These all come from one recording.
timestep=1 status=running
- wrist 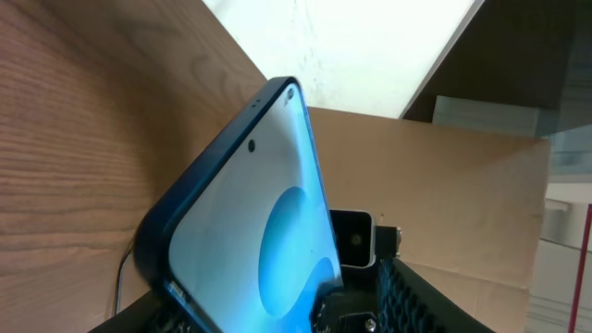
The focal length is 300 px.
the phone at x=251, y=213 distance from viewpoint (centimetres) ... 8.0
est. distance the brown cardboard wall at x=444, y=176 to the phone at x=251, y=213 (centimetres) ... 87.3
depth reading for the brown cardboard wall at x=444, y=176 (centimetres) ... 84.4
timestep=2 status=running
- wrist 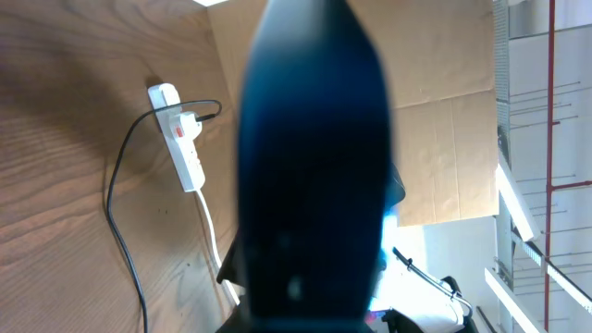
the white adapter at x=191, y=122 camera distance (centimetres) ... 54.1
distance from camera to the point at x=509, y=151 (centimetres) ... 261.9
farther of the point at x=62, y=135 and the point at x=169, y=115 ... point at x=169, y=115
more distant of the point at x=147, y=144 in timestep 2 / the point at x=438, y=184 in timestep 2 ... point at x=438, y=184 in timestep 2
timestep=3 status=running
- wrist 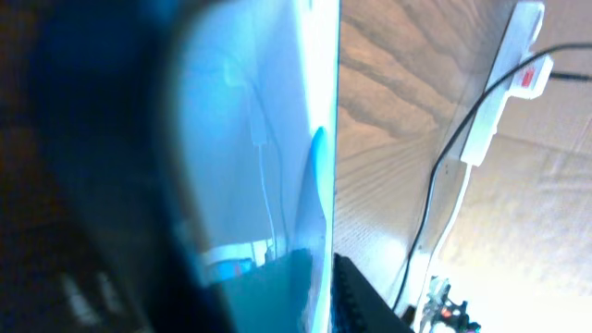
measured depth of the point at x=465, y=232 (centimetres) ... 79.2
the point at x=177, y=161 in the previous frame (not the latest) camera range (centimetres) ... 56.3
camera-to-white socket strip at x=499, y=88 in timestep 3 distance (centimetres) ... 37.6
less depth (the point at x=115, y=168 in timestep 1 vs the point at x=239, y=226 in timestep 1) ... point at x=239, y=226 in timestep 1
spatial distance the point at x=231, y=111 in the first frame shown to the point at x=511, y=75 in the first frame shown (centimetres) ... 66.5
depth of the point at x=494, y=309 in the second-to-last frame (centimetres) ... 349.1
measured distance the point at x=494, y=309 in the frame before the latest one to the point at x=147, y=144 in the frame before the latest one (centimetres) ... 428.8
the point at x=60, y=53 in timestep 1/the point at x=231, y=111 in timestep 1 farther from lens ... point at x=231, y=111 in timestep 1
